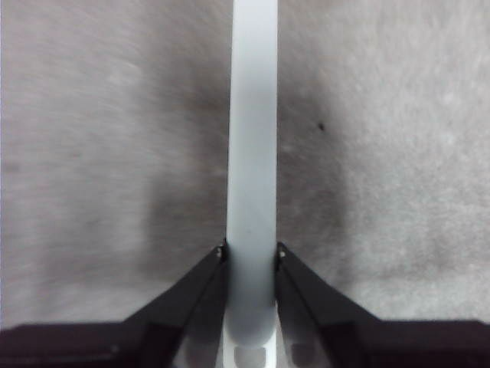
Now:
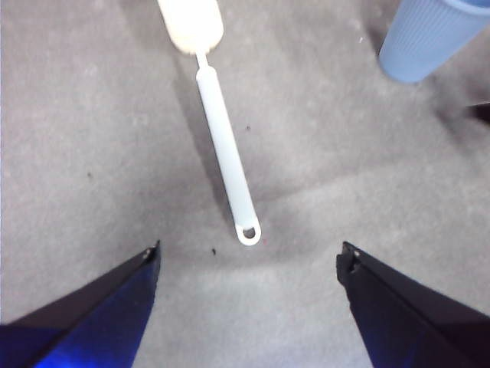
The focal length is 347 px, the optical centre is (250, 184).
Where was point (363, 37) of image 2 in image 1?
out of view
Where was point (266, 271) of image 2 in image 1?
out of view
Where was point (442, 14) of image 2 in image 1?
out of view
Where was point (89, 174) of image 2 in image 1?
[12, 166]
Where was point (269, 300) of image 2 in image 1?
out of view
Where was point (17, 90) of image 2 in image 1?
out of view
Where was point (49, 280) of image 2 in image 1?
out of view
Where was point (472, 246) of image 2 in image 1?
out of view
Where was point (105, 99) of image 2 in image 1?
[72, 25]
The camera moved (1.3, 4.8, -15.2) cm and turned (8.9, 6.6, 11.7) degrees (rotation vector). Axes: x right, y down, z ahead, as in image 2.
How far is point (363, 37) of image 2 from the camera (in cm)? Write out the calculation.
Same point in image 1: out of view, so can't triangulate
Estimated depth ≈ 39.0 cm
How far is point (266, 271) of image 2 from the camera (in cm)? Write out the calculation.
Same point in image 1: out of view, so can't triangulate
Estimated depth ≈ 28.2 cm
